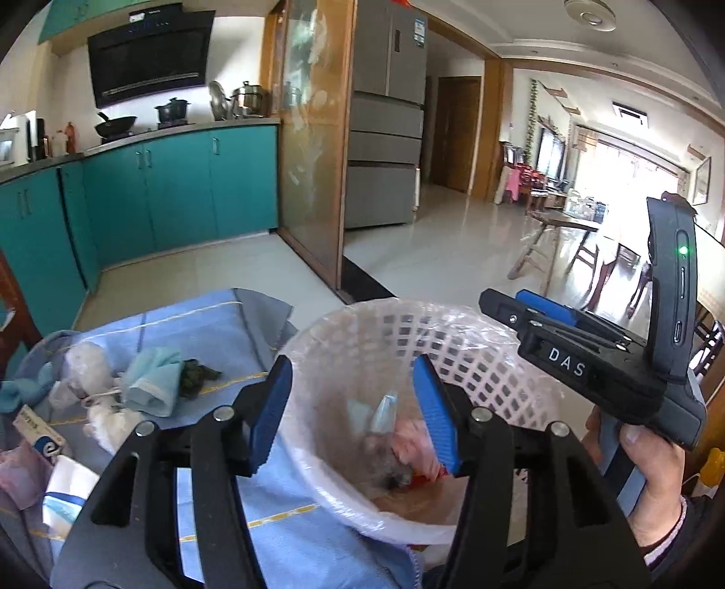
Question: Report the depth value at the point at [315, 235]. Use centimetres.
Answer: 134.1 centimetres

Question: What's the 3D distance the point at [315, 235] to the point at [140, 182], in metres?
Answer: 1.112 metres

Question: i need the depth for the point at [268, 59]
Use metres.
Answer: 1.493 metres

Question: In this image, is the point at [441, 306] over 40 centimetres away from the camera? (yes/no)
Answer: no

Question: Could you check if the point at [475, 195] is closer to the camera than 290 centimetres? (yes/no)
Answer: no

